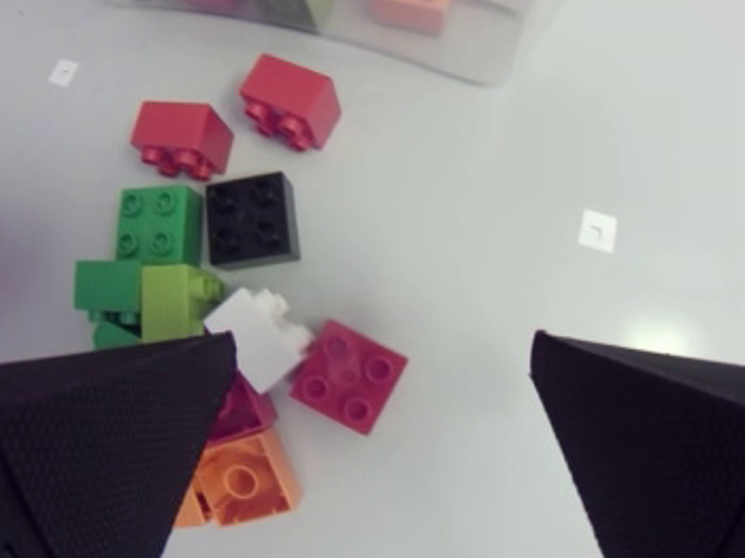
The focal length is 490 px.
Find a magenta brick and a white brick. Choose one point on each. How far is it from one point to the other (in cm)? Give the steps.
Magenta brick: pixel (348, 375), depth ≈ 15.9 cm
White brick: pixel (256, 335), depth ≈ 15.2 cm
Offset across the image ≈ 3.3 cm
Depth offset = 15.9 - 15.2 = 0.7 cm
Total distance = √(offset across the image² + depth offset²) = √(3.3² + 0.7²) = 3.4 cm
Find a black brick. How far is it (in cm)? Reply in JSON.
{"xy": [252, 218], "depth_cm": 17.4}
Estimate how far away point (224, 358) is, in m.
0.10
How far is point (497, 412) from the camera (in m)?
0.17
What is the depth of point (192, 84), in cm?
20.9
